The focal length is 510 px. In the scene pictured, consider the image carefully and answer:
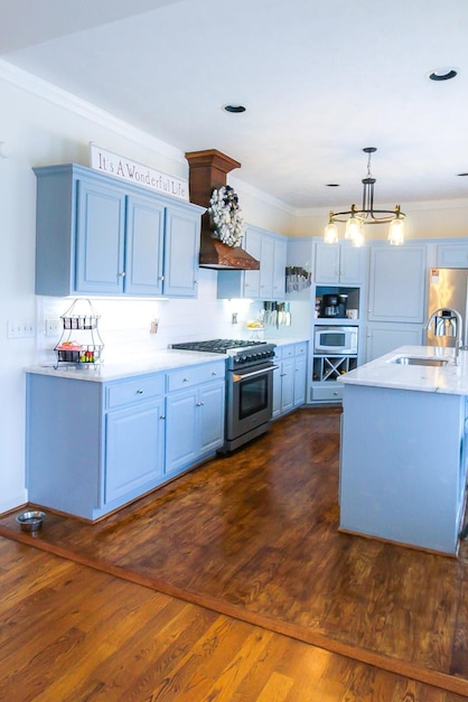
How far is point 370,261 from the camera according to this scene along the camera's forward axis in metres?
6.61

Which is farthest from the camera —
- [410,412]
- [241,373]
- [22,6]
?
[241,373]

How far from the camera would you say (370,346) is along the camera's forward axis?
22.0 feet

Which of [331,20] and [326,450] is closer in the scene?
[331,20]

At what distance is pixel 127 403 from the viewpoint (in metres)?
3.25

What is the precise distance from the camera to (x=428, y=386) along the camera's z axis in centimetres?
281

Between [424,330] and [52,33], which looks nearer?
[52,33]

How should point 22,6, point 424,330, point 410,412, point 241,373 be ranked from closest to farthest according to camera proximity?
point 22,6 < point 410,412 < point 241,373 < point 424,330

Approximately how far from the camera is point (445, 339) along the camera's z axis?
596 cm

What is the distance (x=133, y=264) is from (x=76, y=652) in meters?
2.41

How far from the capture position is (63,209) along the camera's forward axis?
10.2ft

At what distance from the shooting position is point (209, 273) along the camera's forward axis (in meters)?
5.28

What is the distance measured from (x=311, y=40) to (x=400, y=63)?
1.88ft

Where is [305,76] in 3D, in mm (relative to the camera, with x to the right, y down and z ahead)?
(425, -1643, 3018)

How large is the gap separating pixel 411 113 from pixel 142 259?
85.4 inches

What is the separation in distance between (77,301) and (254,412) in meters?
2.12

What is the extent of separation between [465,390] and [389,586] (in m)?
1.07

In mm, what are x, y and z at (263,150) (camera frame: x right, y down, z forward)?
(264, -1790, 4515)

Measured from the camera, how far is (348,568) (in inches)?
107

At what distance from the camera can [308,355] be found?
21.9ft

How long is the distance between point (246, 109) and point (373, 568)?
3.04m

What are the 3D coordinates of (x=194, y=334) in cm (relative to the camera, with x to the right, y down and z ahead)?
(-39, -17, 506)

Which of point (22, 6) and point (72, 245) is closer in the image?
point (22, 6)
